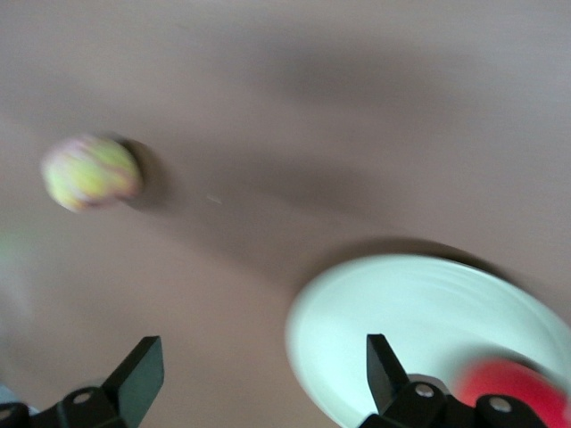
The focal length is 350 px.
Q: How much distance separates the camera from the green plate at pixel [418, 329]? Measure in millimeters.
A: 294 mm
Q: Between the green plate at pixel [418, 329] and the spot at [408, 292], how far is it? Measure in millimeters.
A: 37 mm
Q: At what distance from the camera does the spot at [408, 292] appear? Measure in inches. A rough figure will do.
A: 11 in
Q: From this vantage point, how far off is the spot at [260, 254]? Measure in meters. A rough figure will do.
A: 0.34 m
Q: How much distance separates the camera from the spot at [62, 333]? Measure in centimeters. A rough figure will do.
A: 57 cm
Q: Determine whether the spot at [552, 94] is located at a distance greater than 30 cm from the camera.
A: no
